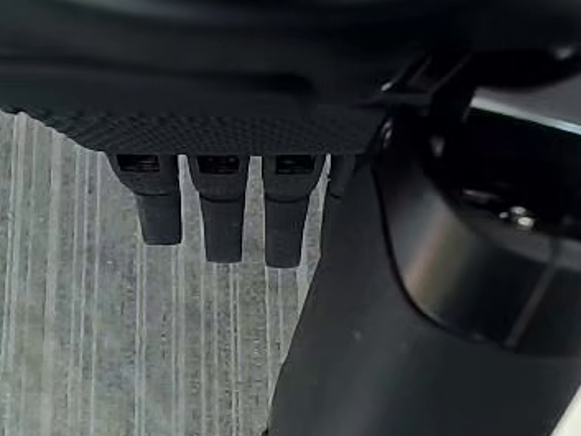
The image puts point (168, 114) at a depth of 6.6 cm.
Point (28, 260) and point (456, 285) sit about 60.6 cm from each other.
Point (456, 285) has a depth from the camera of 5.5 cm.
Of the two, point (351, 252) and point (196, 352), the farther is point (196, 352).
Point (38, 301) has a depth from the camera of 55.5 cm.
